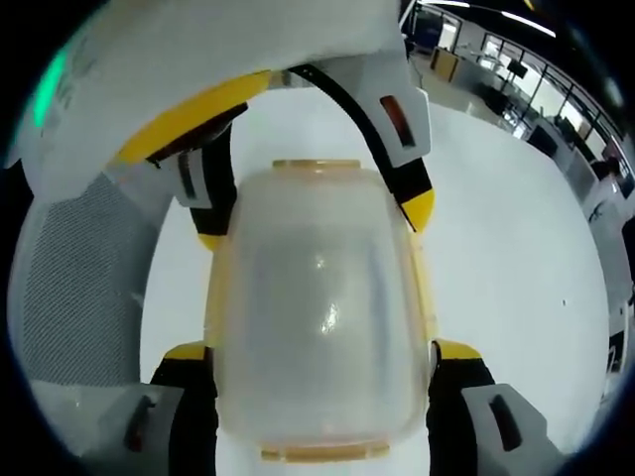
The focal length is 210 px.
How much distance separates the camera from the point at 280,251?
6.17 inches

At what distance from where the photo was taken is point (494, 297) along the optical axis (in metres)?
0.17

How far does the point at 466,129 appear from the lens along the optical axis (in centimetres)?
33.2

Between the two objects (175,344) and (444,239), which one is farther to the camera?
(444,239)

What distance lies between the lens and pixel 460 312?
161mm

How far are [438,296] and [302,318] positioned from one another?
126mm

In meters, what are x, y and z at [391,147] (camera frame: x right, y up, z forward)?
(0.028, 0.039, 0.076)

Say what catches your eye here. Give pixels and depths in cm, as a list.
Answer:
- container (317, 307): 14.0 cm

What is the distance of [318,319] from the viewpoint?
0.14m

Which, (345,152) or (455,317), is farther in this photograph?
(345,152)

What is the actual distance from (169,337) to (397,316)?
0.652 feet

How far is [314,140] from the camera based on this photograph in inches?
10.30

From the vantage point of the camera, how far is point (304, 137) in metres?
0.27

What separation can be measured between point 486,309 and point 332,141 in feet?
0.92

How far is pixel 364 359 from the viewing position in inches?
4.81

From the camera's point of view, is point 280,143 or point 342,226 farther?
point 280,143

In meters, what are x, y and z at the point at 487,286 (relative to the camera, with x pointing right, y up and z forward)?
(0.182, -0.049, 0.173)

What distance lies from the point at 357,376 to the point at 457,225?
195mm
